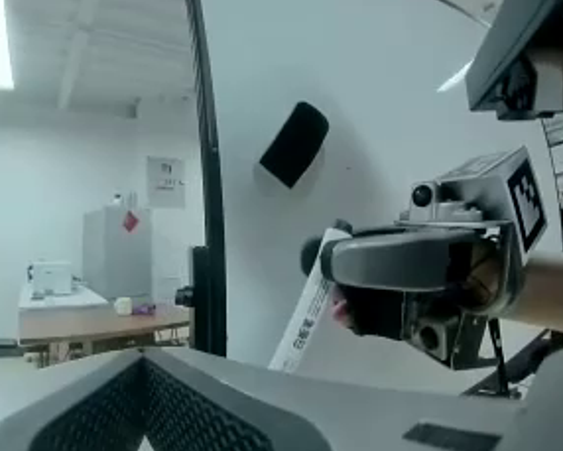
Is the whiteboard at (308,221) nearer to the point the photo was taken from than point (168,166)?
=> yes
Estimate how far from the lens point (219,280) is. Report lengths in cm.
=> 34.3 centimeters
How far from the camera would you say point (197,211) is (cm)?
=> 358.0 centimeters
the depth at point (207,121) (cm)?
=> 35.8 centimeters
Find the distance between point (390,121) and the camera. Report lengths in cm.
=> 52.0 centimeters
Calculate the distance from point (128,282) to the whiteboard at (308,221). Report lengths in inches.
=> 98.9 inches
